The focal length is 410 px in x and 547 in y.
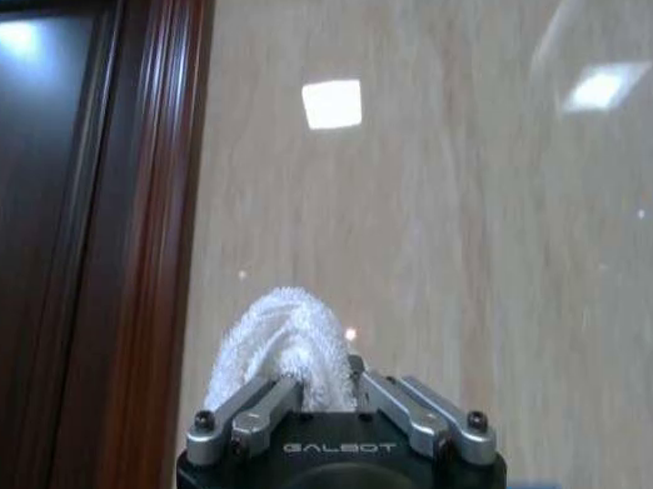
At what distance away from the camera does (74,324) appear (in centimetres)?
45.1

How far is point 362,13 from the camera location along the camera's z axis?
0.394 m

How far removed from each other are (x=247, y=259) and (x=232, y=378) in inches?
6.90

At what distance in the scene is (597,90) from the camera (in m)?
0.356

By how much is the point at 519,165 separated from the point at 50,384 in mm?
511

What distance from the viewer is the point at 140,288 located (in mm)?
330

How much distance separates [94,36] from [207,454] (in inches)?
21.70

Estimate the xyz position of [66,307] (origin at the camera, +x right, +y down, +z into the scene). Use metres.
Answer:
(-0.305, 0.055, 0.458)

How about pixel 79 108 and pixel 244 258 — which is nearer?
pixel 244 258

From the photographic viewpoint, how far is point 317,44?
15.49 inches

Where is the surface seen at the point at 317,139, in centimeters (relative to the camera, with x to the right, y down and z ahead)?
(-0.9, -7.3, 37.6)

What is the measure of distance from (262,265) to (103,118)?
1.009 ft

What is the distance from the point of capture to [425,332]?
324 mm

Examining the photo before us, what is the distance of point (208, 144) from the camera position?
15.07 inches

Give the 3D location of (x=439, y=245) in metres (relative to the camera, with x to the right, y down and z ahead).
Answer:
(0.093, 0.001, 0.341)

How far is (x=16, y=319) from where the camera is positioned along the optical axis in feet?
1.520

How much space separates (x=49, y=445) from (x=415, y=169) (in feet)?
1.443

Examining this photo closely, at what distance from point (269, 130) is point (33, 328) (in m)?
0.339

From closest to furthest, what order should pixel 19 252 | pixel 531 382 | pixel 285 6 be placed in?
1. pixel 531 382
2. pixel 285 6
3. pixel 19 252

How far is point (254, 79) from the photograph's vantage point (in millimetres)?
394

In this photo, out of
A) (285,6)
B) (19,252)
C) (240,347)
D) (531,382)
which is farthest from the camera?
(19,252)

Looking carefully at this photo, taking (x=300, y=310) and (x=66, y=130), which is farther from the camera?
(x=66, y=130)
